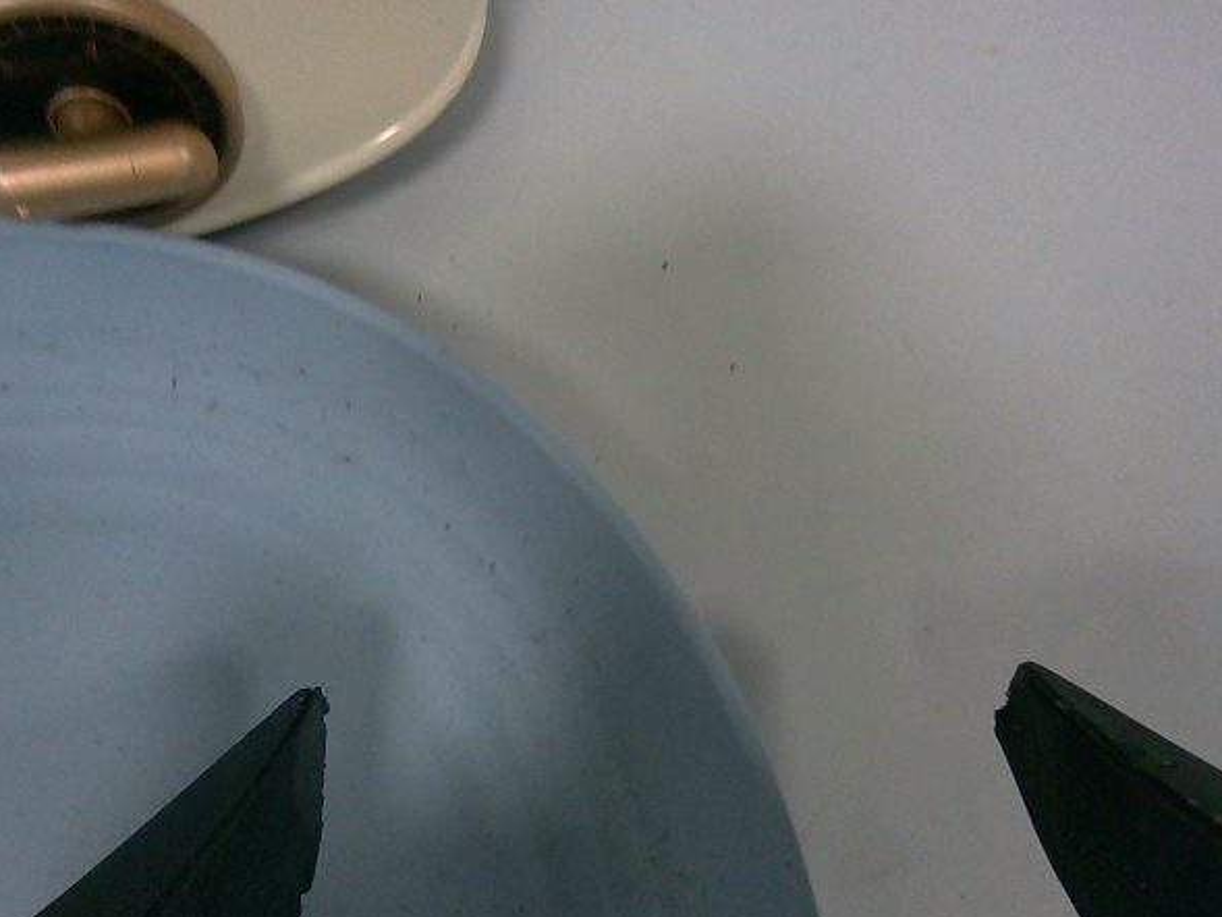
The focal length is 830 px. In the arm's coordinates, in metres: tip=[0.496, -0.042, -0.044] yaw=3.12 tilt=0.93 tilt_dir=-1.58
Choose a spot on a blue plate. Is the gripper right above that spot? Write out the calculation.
Blue plate: at (212, 540)
Spot straight below the gripper: (622, 707)
Gap right in the picture ≈ -0.063 m
Gap up in the picture ≈ 0.026 m
Picture right, in the arm's axes = (cos(yaw), sin(yaw)) = (cos(3.12), sin(3.12)) = (-1.000, 0.022)
Picture up, in the arm's axes = (-sin(yaw), cos(yaw)) = (-0.022, -1.000)
Move = gap right × picture right + gap up × picture up = -0.063 × (-1.000, 0.022) + 0.026 × (-0.022, -1.000) = (0.062, -0.027) m
Goal = tip + move = (0.496, -0.042) + (0.062, -0.027) = (0.558, -0.069) m
Distance to move = √(0.062² + (-0.027)²) = 0.068 m
Lined up (within 0.02 m)? 0.068 ≥ 0.02, so no
